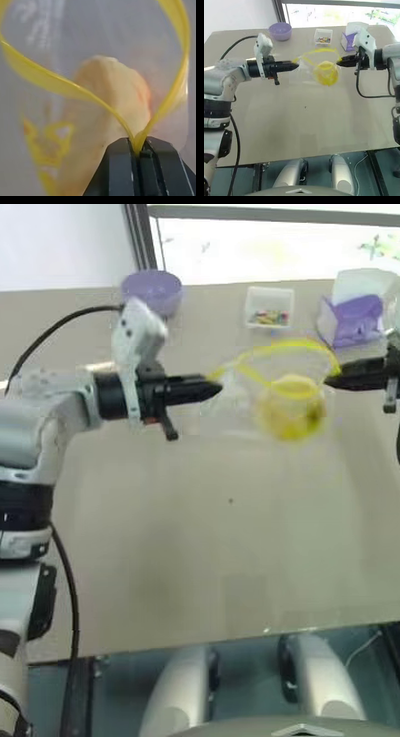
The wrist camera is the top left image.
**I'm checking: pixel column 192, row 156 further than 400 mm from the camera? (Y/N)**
N.

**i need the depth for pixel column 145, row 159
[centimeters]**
7.6

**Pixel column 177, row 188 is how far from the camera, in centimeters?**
6.3

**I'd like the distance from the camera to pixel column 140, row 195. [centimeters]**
6.5

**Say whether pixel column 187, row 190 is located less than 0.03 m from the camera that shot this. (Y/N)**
N.

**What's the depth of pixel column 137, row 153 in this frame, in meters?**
0.083

